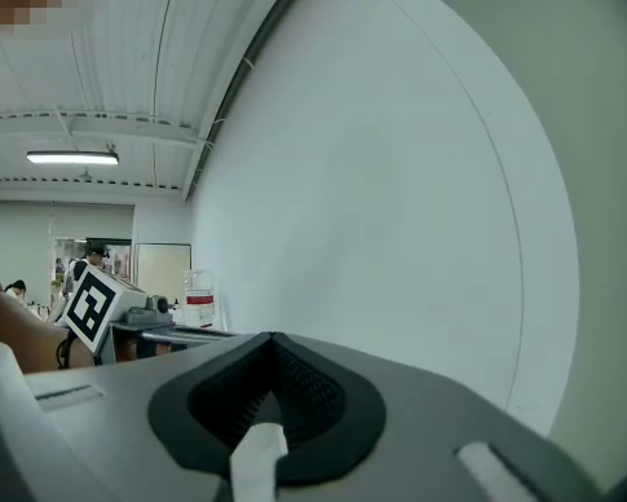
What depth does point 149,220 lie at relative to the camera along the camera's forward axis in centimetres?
303.8

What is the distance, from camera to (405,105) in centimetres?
36.9

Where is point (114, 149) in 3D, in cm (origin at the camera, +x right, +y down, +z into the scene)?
(-270.0, -140.3, 165.1)

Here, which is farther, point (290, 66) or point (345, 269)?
point (290, 66)

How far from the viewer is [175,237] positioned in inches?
129.94

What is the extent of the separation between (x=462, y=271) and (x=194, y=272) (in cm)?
155.1

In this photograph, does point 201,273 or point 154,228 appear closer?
point 201,273

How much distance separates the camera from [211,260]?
173.4 cm

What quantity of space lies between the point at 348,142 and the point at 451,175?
0.29 meters

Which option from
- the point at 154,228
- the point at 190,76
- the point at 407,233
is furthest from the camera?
the point at 154,228

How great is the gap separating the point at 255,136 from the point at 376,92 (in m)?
0.79

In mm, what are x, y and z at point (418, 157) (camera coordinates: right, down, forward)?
(223, -190, 367)

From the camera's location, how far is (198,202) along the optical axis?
2523 mm

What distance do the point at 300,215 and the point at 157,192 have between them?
409.0 centimetres

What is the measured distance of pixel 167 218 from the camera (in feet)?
10.68

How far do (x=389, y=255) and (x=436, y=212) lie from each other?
13.1 cm

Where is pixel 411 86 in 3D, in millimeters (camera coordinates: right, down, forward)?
(240, -368, 348)

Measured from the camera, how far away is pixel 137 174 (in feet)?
7.95

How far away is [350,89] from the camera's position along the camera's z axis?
1.557 ft

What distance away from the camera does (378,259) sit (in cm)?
44.8

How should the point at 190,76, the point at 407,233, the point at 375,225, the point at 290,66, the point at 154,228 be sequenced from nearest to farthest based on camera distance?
the point at 407,233 < the point at 375,225 < the point at 290,66 < the point at 190,76 < the point at 154,228

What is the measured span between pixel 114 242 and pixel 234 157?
12.052 ft

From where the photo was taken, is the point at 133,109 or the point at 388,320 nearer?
the point at 388,320
